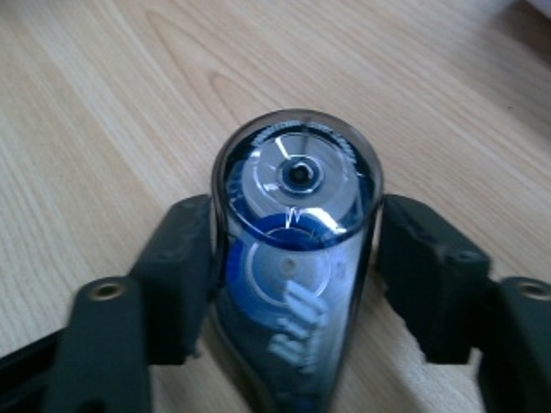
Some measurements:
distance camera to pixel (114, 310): 2.4 inches
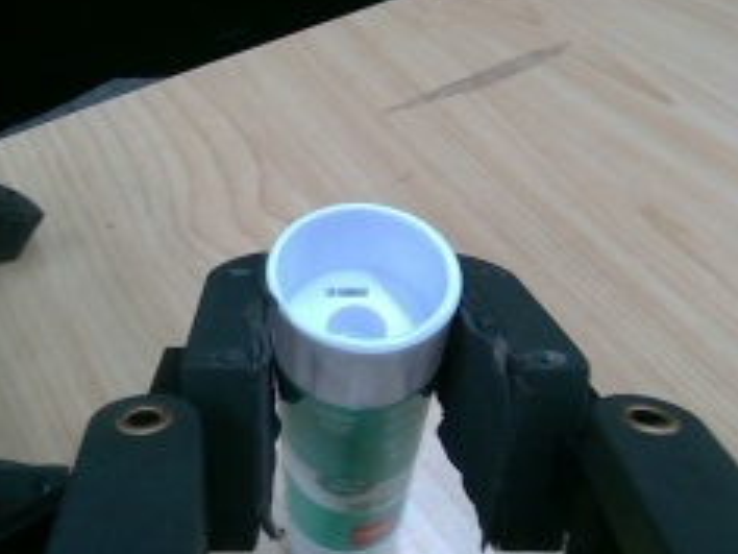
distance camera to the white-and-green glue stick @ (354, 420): 3.6 inches
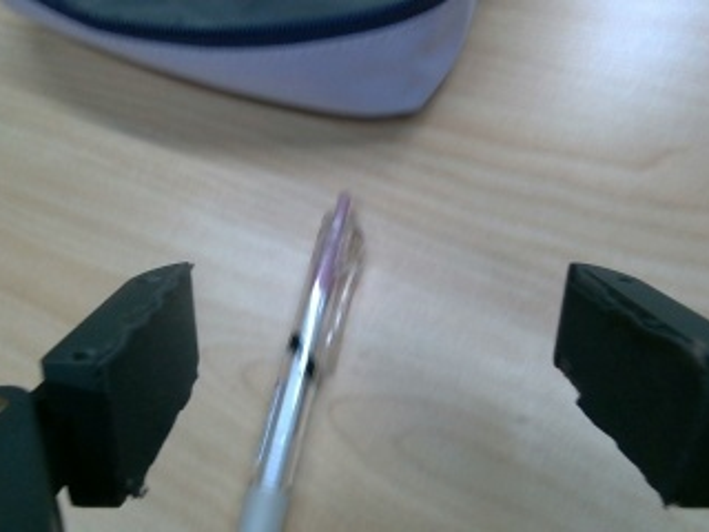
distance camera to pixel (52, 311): 6.5 inches
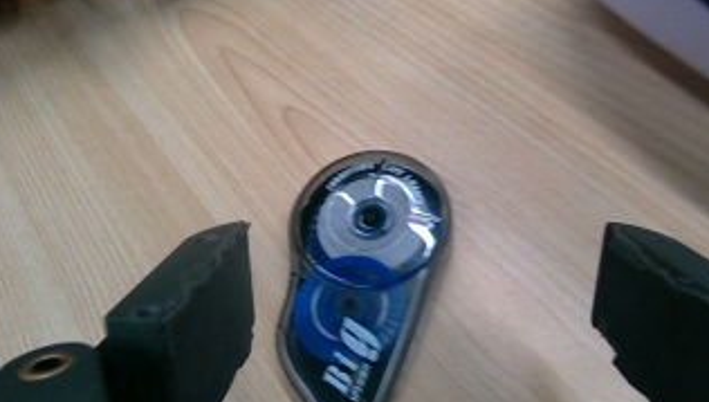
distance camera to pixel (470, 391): 4.9 inches
